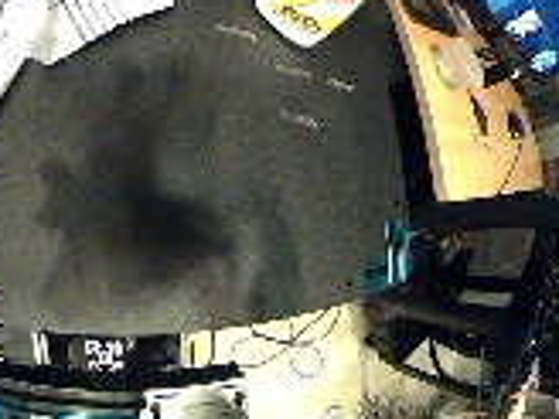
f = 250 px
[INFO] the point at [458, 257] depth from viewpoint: 139.5 centimetres.
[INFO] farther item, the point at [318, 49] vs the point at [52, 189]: The point at [318, 49].
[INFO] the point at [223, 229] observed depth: 23.5 centimetres.
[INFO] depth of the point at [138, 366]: 55.2 centimetres.
